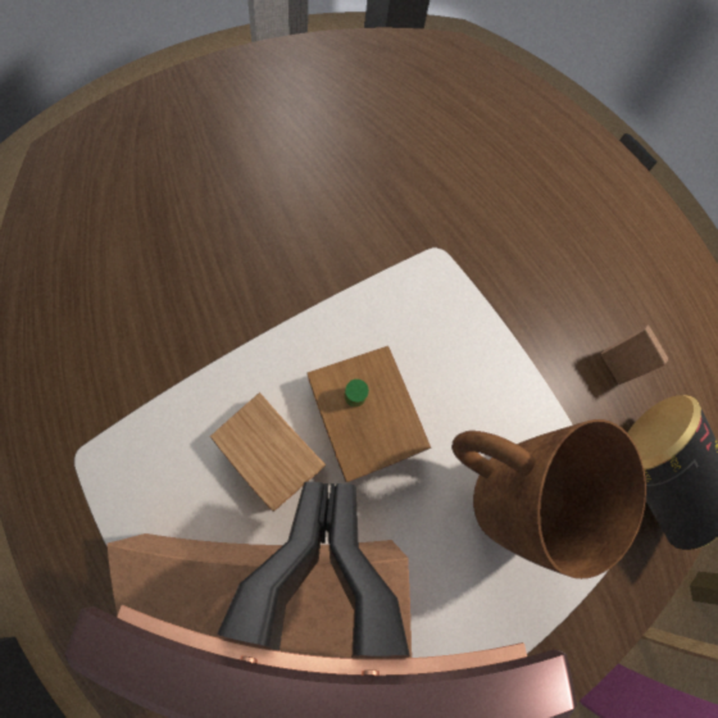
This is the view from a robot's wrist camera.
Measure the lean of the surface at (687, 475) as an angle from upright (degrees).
45°
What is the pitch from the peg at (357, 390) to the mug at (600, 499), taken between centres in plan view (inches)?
4.8 inches
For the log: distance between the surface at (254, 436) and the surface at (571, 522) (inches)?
7.6 inches
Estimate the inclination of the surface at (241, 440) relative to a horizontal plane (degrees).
0°
